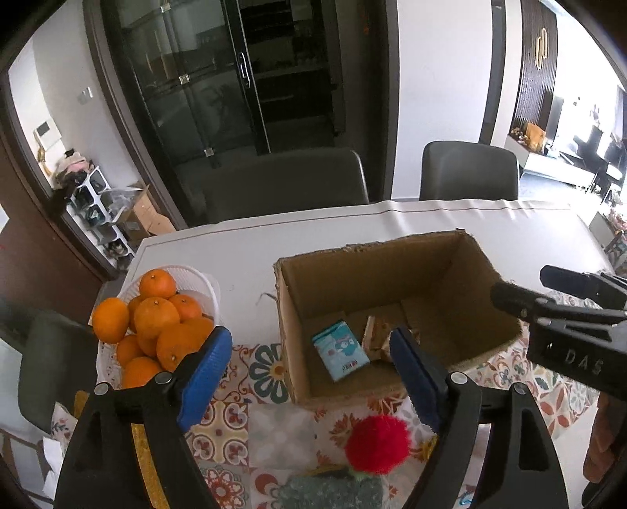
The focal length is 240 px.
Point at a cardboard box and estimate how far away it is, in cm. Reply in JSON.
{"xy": [396, 309], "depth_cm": 35.0}
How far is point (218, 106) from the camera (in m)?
1.038
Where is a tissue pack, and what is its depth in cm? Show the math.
Location: (341, 349)
Endpoints: (321, 360), (357, 340)
Apparent size = sqrt((357 - 321)^2 + (360 - 340)^2) = 41 px
Actual size ≈ 5.2 cm
Distance = focal length * actual size / apparent size = 240 * 5.2 / 41 = 30.4 cm
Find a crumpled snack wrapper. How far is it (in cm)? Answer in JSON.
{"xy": [378, 340], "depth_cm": 30.4}
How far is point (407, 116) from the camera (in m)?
1.037
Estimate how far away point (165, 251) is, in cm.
50.8
